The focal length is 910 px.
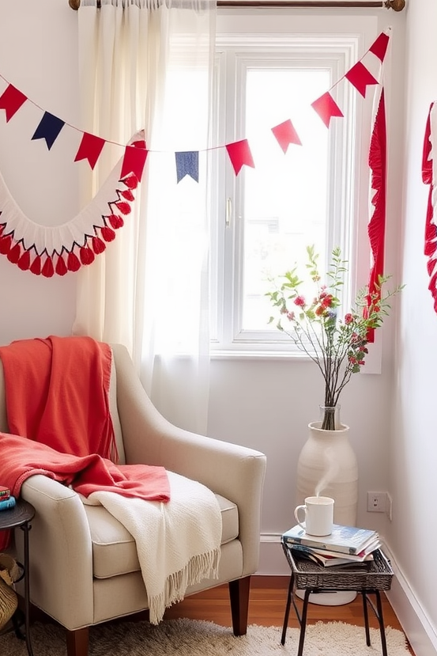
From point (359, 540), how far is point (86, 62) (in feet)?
6.43

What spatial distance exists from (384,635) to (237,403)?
1242 millimetres

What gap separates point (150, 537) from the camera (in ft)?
8.96

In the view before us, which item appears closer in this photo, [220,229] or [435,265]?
[435,265]

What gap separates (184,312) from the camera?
3.49 m

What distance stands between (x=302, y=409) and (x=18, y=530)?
1274mm

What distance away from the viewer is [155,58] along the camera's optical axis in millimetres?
3388

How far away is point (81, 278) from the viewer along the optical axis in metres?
3.43

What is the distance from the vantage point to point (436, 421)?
296 centimetres

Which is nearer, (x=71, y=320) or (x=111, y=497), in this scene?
(x=111, y=497)

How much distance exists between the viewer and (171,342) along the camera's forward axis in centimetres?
350

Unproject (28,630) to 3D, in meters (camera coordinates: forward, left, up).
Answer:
(2.70, 0.57, -0.90)

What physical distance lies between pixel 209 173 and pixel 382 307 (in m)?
0.84

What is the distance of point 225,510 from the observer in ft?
9.76

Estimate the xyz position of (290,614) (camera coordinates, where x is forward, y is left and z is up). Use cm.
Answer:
(331, -26, -103)

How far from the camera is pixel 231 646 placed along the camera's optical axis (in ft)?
9.84

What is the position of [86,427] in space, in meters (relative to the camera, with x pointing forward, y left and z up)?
(3.27, 0.48, -0.36)

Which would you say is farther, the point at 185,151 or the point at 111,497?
the point at 185,151

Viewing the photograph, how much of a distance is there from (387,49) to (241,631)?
2188mm

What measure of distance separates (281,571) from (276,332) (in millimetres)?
962

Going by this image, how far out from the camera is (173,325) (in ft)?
11.5
